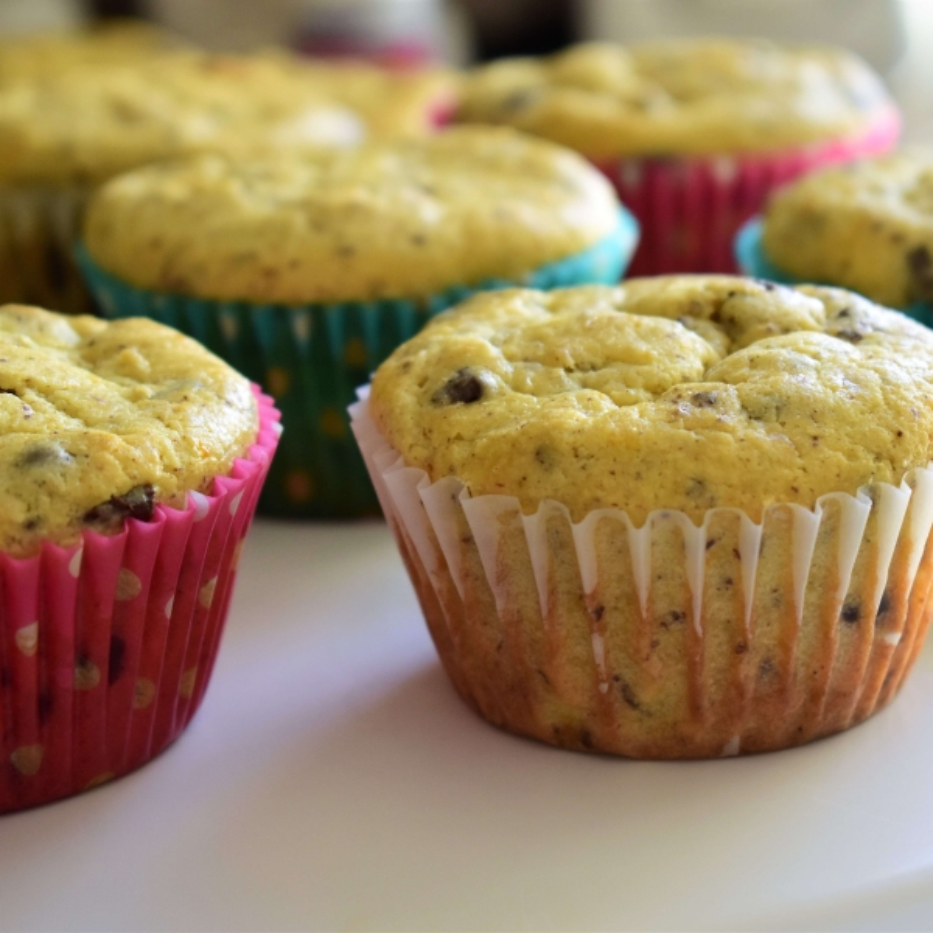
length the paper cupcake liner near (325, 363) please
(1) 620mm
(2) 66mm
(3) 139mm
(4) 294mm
(2)

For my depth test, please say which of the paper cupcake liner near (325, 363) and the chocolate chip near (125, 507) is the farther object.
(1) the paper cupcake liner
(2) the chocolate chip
(1)

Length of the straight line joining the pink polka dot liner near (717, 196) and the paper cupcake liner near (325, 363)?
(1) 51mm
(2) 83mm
(2)

